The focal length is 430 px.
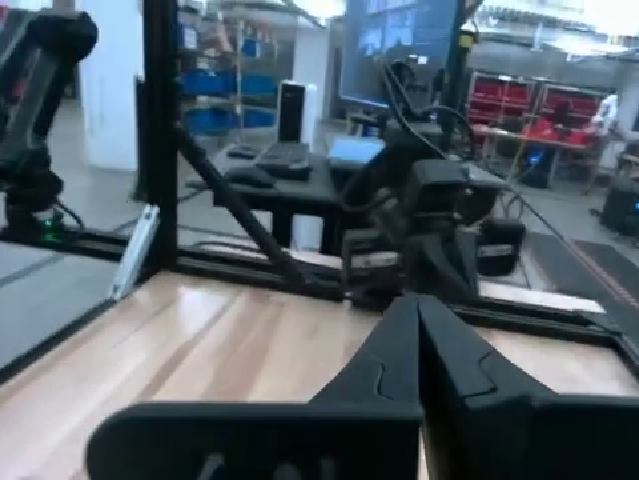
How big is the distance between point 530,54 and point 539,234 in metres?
1.96

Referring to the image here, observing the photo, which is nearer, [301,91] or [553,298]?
[553,298]

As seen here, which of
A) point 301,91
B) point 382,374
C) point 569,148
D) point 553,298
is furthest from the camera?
point 569,148

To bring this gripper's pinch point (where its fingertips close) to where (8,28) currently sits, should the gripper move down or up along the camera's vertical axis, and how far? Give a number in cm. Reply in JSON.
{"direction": "up", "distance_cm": 35.1}

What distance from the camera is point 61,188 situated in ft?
2.48

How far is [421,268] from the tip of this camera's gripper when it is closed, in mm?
304

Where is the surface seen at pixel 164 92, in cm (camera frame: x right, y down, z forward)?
(-21.3, -20.5, 62.1)

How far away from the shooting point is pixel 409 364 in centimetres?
7.0

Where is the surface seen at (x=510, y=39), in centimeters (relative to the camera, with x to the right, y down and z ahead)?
(203.4, -213.8, 435.5)

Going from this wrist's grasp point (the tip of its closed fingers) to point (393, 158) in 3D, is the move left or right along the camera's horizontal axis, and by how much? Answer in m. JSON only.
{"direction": "right", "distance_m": 0.061}

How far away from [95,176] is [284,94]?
8.264 feet

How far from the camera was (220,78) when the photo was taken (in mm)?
4969

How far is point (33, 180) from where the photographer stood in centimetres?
70.1

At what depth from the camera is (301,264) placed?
77.3 cm

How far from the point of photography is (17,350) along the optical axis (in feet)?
1.68

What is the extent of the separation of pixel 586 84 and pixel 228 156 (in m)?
4.67

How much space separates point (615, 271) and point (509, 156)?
76.74 inches

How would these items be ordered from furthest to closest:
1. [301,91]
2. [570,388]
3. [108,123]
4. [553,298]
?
[108,123] > [301,91] > [553,298] > [570,388]

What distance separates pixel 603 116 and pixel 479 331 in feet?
16.38

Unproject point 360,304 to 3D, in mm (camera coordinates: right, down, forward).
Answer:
(65, 101, 669)

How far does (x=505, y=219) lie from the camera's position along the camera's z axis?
43.4cm

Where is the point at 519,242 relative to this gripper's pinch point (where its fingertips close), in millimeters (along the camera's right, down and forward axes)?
(191, -16, 330)

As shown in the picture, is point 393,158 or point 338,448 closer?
point 338,448

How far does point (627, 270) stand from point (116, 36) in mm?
4562

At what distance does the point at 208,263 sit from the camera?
724 mm

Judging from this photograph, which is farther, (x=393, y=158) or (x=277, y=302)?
(x=277, y=302)

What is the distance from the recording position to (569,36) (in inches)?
166.77
